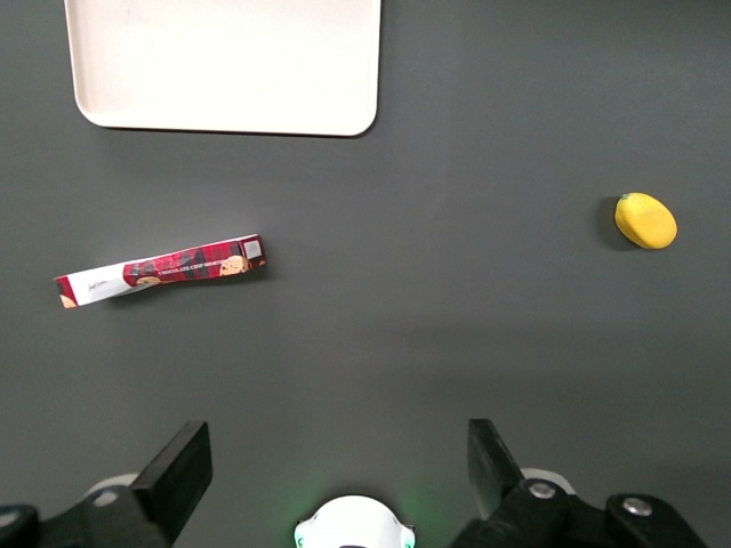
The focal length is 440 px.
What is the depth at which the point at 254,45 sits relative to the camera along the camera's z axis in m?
0.511

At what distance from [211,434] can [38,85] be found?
1.583ft

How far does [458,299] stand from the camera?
0.579m

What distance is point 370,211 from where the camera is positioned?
0.555 meters

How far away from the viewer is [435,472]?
63.8 cm

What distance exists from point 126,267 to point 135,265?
10 millimetres

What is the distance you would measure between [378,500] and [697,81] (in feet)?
2.245

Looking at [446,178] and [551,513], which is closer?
[551,513]

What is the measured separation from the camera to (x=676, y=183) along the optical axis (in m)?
0.548

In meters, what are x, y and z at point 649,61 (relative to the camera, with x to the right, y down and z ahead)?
(0.330, -0.258, 0.518)

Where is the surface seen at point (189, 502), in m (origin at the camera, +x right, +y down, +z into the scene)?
(-0.054, 0.067, 0.132)

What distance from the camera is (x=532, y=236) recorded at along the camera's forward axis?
56.2 centimetres

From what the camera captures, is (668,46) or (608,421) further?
(608,421)

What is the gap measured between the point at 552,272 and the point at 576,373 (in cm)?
14.8

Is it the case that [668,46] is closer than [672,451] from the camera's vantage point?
Yes

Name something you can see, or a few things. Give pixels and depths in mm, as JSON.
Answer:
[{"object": "box", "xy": [161, 270], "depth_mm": 521}]

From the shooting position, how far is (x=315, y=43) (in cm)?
51.2

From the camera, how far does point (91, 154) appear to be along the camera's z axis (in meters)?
0.528
